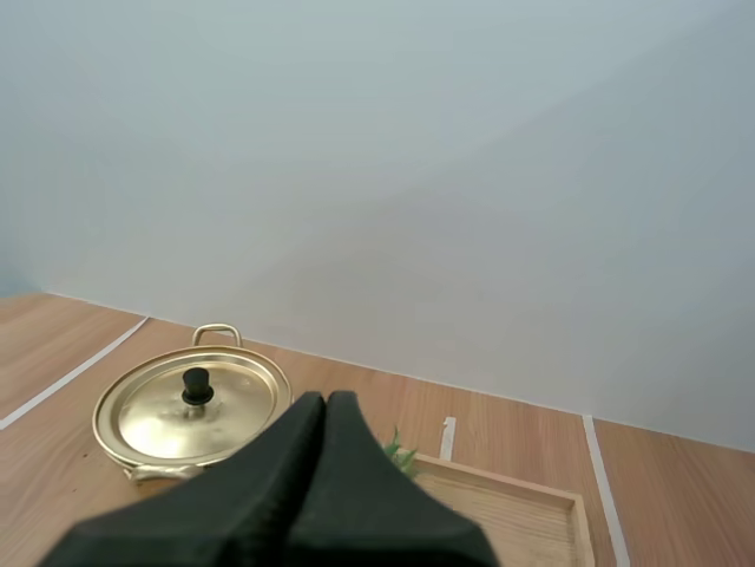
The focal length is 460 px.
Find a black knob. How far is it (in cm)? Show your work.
Pixel: (197, 390)
Endpoints: (197, 367), (197, 404)
Apparent span = 404 - 367 = 37 px
Actual span ≈ 3.4 cm
Distance from the camera = focal length × actual span / apparent span = 460 × 3.4 / 37 = 42.3 cm
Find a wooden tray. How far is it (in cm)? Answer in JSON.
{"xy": [533, 525], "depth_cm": 41.3}
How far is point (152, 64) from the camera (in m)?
0.501
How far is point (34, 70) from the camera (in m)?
0.539
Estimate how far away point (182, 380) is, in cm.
44.5
